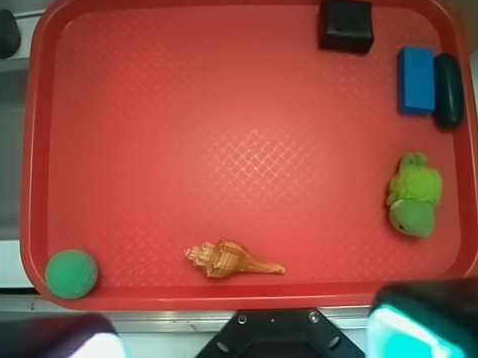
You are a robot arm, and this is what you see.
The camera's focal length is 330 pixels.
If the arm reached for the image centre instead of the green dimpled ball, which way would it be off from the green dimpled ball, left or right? Right
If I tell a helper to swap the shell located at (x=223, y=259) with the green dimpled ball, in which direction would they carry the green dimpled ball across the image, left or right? Right
